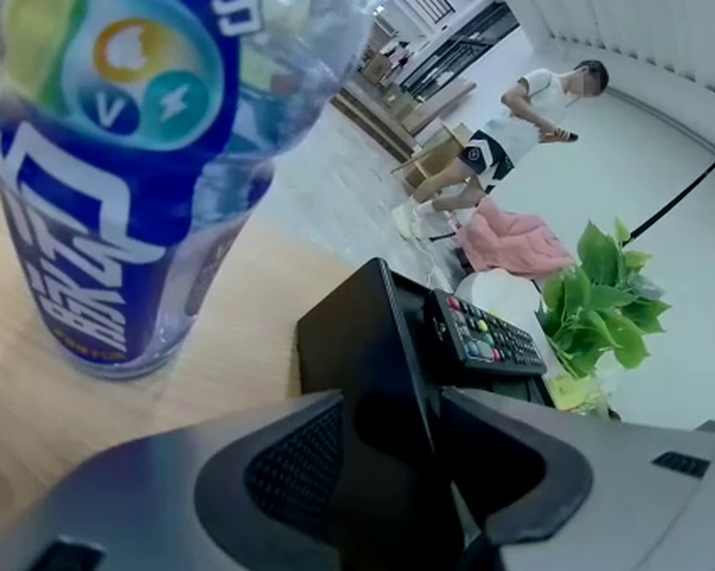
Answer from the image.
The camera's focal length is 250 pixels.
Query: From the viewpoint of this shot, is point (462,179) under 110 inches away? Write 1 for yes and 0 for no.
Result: 1
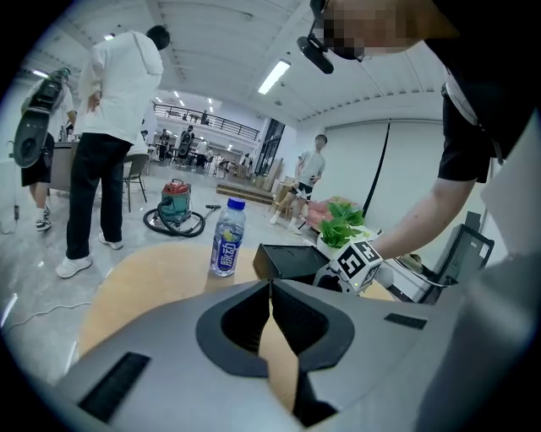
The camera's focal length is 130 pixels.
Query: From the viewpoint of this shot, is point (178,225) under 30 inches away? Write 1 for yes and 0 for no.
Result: 0
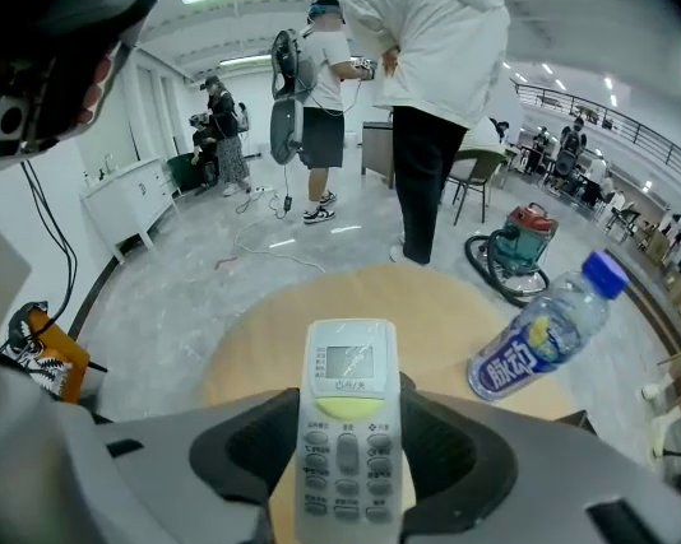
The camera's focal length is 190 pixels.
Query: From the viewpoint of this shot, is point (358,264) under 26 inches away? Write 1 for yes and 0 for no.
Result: 0
